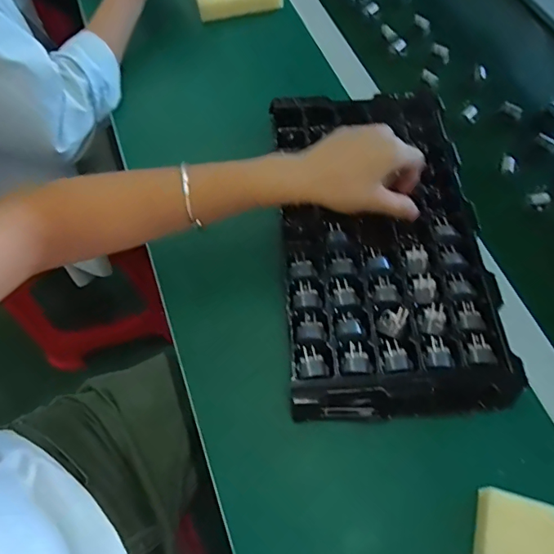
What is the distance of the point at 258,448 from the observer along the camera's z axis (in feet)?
1.574

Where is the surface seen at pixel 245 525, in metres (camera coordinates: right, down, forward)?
(-0.030, 0.239, 0.451)

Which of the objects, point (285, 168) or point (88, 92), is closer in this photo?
point (285, 168)

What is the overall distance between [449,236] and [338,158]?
15.2 cm

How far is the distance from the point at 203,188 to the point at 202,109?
1.431ft

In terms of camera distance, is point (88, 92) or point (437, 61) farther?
point (437, 61)

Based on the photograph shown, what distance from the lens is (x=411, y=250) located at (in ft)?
1.535

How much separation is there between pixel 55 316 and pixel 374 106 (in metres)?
0.861

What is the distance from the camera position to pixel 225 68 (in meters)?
0.729

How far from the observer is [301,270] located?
46.4cm

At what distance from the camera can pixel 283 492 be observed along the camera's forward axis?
458 millimetres

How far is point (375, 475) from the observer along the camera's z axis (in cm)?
44.2

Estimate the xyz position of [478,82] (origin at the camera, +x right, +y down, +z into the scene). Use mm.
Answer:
(264, -254, 616)

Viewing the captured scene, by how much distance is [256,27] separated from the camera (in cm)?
69.8

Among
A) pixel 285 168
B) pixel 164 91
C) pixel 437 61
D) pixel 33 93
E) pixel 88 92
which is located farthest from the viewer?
pixel 164 91

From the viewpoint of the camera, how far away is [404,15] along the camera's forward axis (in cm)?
67.6

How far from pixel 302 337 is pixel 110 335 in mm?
884

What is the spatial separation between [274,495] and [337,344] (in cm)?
16.6

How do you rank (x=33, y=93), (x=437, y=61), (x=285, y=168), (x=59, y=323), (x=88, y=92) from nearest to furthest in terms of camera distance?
1. (x=285, y=168)
2. (x=33, y=93)
3. (x=88, y=92)
4. (x=437, y=61)
5. (x=59, y=323)

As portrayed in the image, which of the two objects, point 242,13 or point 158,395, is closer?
point 158,395

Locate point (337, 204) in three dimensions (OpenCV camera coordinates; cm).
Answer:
(5.4, -6.4, 41.7)

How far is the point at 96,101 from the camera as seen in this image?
568 mm

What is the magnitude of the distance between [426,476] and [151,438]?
322 mm
